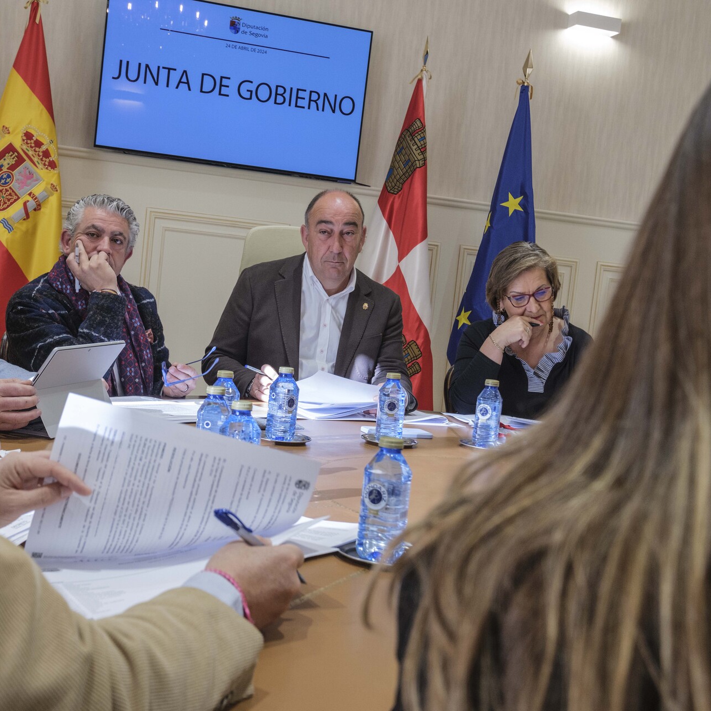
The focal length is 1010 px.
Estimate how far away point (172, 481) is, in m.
1.107
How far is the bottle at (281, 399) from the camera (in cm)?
221.0
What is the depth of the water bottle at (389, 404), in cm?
236.5
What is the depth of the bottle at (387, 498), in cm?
131.6
